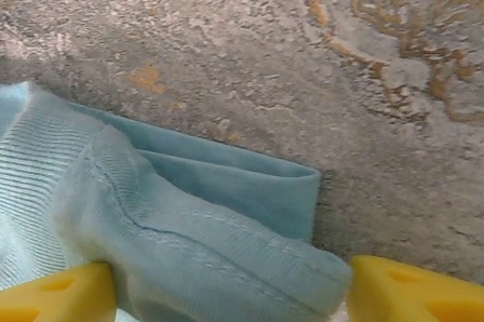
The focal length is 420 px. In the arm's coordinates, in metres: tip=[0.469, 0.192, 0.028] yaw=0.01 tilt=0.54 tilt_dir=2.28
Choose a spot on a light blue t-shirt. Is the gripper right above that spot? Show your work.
Light blue t-shirt: at (13, 184)
Where the gripper would land: (229, 279)
Gap right in the image ≈ -0.050 m
Gap up in the image ≈ 0.021 m
Image right, in the arm's axes = (cos(yaw), sin(yaw)) = (cos(0.01), sin(0.01)) = (1.000, 0.010)
Image up, in the arm's axes = (-sin(yaw), cos(yaw)) = (-0.010, 1.000)
Move = gap right · image right + gap up · image up = -0.050 · (1.000, 0.010) + 0.021 · (-0.010, 1.000) = (-0.050, 0.021) m
Goal = tip + move = (0.469, 0.192) + (-0.050, 0.021) = (0.419, 0.213) m
Length of the move = √((-0.050)² + 0.021²) = 0.054 m
Lined up (within 0.02 m)? 0.054 ≥ 0.02, so no
